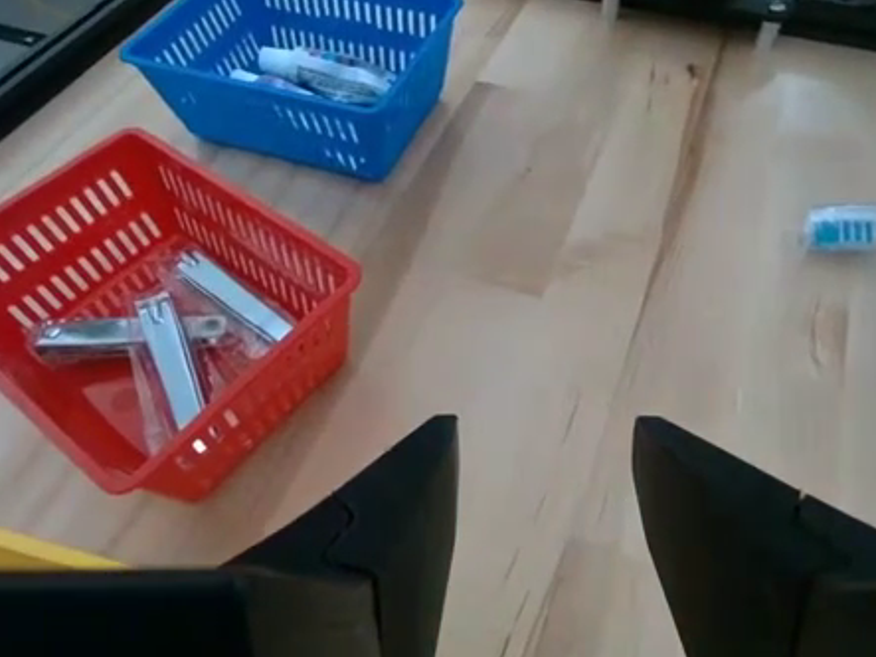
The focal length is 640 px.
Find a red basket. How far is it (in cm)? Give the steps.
Location: (54, 260)
Edge pixels: (36, 184), (277, 426)
Apparent size = sqrt((277 - 36)^2 + (426 - 184)^2) = 342 px
Real size: about 14.9 cm
Depth = focal length * real size / apparent size = 640 * 14.9 / 342 = 27.9 cm
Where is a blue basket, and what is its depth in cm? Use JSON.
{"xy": [382, 22], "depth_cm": 38.2}
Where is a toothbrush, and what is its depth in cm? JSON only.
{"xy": [849, 226], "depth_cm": 31.3}
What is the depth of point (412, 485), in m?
0.08
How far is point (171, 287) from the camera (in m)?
0.29
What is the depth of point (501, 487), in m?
0.25
